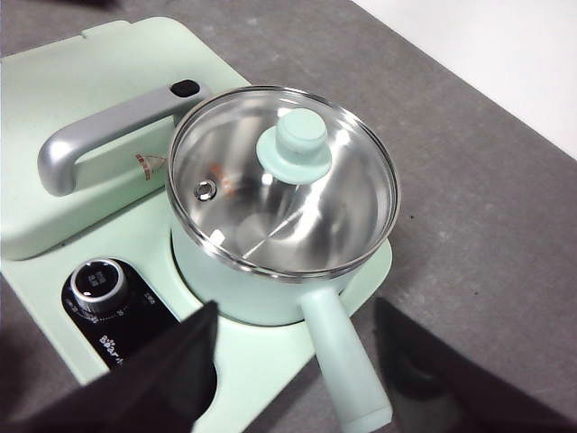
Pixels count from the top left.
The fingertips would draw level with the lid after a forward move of 13.6 cm.
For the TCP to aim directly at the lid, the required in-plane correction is 1.0 cm to the left and 0.4 cm up.
